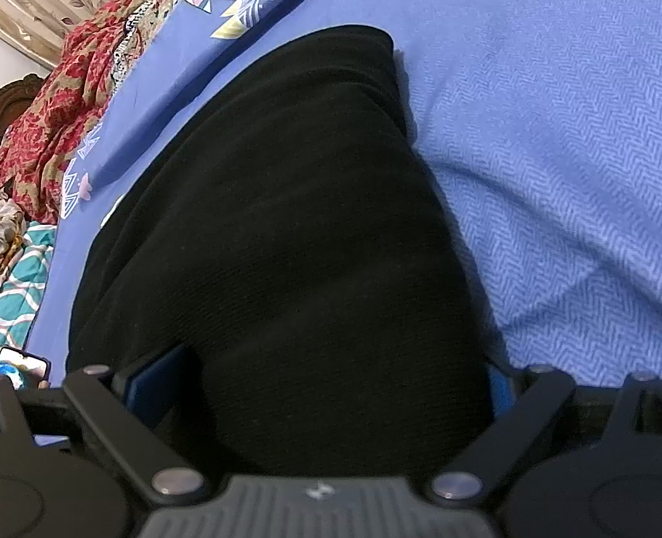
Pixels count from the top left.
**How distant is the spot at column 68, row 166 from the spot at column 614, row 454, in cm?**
About 109.0 cm

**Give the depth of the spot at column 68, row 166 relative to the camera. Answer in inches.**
About 35.9 in

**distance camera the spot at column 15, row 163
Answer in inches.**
About 36.2 in

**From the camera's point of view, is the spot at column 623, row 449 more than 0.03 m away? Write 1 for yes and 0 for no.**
1

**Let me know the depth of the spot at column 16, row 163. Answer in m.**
About 0.919 m

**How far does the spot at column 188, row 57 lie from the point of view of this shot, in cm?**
About 60.6 cm

